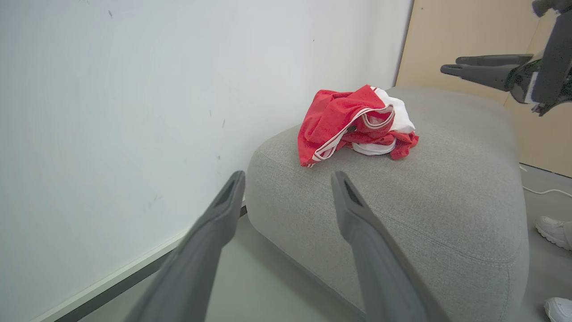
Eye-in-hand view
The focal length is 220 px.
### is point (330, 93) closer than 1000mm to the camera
yes

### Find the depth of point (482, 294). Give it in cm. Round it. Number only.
28

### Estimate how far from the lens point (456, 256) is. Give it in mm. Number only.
299

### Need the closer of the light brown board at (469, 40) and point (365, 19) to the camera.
point (365, 19)

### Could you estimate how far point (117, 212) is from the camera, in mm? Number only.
463

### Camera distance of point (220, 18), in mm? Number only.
481

